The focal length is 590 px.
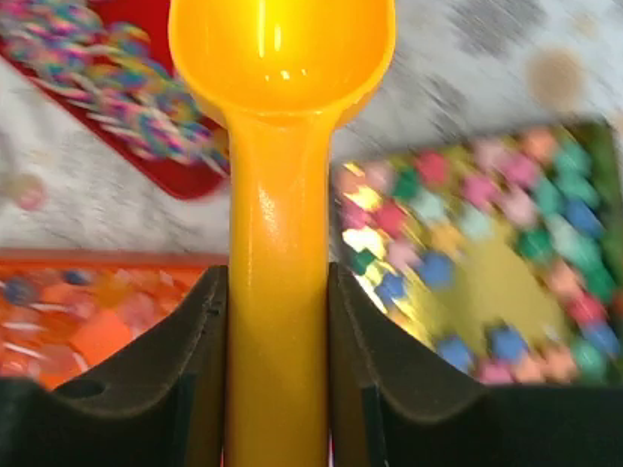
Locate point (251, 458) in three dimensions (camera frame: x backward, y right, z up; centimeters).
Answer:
(-12.1, -1.2, -4.5)

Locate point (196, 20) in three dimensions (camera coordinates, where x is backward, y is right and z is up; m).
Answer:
(-0.146, -0.029, 0.054)

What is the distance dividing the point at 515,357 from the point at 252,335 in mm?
314

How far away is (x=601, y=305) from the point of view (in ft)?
1.300

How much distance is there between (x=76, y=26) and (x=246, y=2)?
0.244 m

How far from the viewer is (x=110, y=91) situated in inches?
14.09

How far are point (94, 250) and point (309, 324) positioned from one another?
0.293 metres

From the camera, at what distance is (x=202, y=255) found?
382 millimetres

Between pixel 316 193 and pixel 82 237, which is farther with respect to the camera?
pixel 82 237

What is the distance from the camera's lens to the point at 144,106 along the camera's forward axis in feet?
1.184

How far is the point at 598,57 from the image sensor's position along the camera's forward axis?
0.398m

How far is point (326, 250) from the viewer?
0.423 ft

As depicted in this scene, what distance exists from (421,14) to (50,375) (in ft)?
1.108

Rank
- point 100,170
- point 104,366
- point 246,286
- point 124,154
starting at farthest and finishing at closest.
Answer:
point 100,170 → point 124,154 → point 246,286 → point 104,366

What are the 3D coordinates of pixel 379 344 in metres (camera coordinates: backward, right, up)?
(-0.095, 0.011, -0.017)

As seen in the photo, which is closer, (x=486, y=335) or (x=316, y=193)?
(x=316, y=193)

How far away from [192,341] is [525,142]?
33.2cm

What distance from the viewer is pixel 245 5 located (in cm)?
15.6

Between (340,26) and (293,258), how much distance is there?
7.2 centimetres

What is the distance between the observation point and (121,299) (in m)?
0.380

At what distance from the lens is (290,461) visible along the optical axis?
121 mm

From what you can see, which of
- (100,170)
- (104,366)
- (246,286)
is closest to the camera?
(104,366)

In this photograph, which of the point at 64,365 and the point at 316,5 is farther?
the point at 64,365
